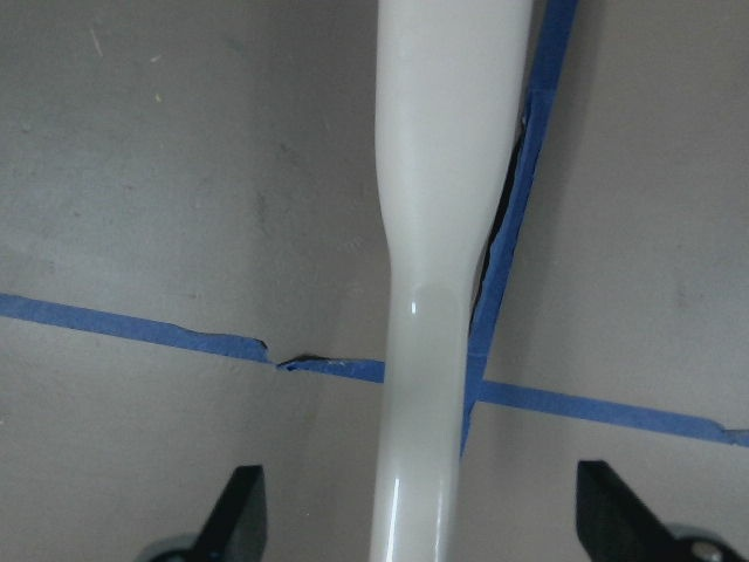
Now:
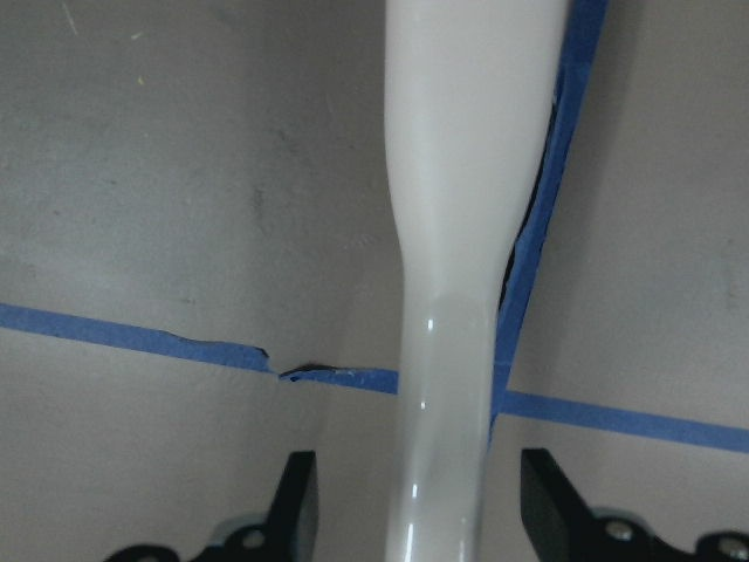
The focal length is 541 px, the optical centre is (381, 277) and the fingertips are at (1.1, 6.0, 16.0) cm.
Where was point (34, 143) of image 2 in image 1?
[59, 151]
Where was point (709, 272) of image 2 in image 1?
[662, 274]
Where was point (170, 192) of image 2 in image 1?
[181, 197]
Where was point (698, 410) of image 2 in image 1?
[654, 399]
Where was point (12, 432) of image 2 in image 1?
[25, 418]
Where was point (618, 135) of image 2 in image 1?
[579, 152]
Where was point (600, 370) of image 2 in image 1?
[567, 362]
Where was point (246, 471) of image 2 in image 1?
[243, 455]
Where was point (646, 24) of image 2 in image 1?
[603, 55]
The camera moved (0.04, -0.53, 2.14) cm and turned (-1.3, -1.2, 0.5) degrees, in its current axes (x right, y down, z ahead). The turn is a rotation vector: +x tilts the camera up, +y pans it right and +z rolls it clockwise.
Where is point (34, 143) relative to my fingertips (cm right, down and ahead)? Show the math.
Same point in image 1: (59, 151)
Lens distortion: small
With the camera's turn undone = (59, 151) rotated by (1.3, 1.2, -0.5) degrees = (71, 142)
Shift in x = 71 − 34 = 37 px
Pixels from centre = 71 − 381 = -310 px
Depth = (focal length × move right − pixels from centre × move ahead) ÷ shift = (541 × 0.04 − (-310) × 2.14) ÷ 37 = (21.64 − (-663.4)) ÷ 37 = 685.04 ÷ 37 = 18.5 cm
Right of the camera = (x − centre x) × depth ÷ focal length = (34 − 381) × 18.5 ÷ 541 = -11.9 cm
Down from the camera = (y − centre y) × depth ÷ focal length = (143 − 277) × 18.5 ÷ 541 = -4.6 cm
Offset = (right, down, depth) − fingertips = (-11.9, -4.6, 18.5) − (1.1, 6.0, 16.0) = (-13.0, -10.6, 2.5) cm
Would closing now pinch that exact spot? no
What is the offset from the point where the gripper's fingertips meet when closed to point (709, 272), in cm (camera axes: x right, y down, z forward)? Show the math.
Same point in image 1: (662, 274)
Lens distortion: small
With the camera's turn undone = (662, 274) rotated by (1.3, 1.2, -0.5) degrees = (677, 259)
Shift in x = 677 − 709 = -32 px
Pixels from centre = 677 − 381 = 296 px
Depth = (focal length × move right − pixels from centre × move ahead) ÷ shift = (541 × 0.04 − 296 × 2.14) ÷ (-32) = (21.64 − 633.44) ÷ (-32) = -611.8 ÷ (-32) = 19.1 cm
Right of the camera = (x − centre x) × depth ÷ focal length = (709 − 381) × 19.1 ÷ 541 = 11.6 cm
Down from the camera = (y − centre y) × depth ÷ focal length = (272 − 277) × 19.1 ÷ 541 = -0.2 cm
Offset = (right, down, depth) − fingertips = (11.6, -0.2, 19.1) − (1.1, 6.0, 16.0) = (10.5, -6.2, 3.1) cm
Would closing now pinch that exact spot? no
